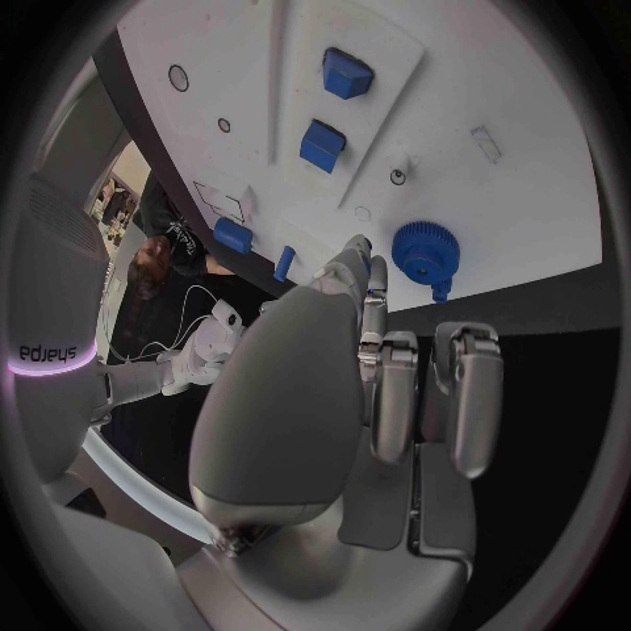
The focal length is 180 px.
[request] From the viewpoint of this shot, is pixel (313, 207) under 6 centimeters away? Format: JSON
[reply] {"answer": false}
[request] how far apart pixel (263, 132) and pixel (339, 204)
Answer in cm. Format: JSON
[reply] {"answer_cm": 7.4}
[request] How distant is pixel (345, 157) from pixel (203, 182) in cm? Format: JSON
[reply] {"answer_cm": 15.9}
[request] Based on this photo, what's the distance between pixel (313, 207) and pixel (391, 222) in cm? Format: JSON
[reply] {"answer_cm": 6.9}
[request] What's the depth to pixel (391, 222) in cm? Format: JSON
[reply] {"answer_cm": 13.2}
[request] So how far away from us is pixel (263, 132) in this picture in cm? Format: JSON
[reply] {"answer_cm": 9.7}
